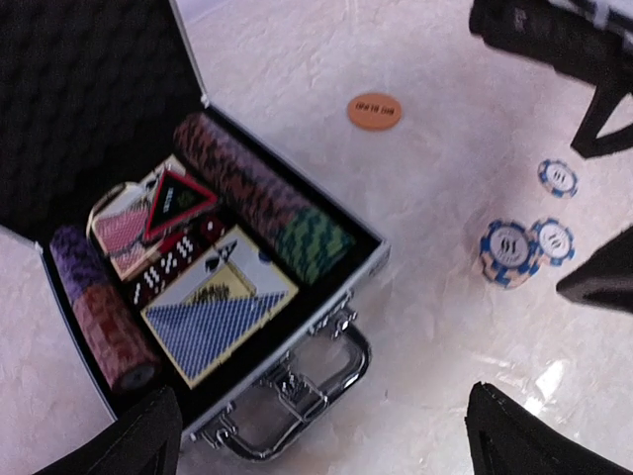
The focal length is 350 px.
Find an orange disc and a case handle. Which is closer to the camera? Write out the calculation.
Orange disc: pixel (374, 111), depth ≈ 29.7 cm
Case handle: pixel (307, 400), depth ≈ 18.7 cm
Depths: 18.7 < 29.7
Closer to the camera: case handle
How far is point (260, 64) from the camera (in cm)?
35.3
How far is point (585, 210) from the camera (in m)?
0.234
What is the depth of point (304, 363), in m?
0.209
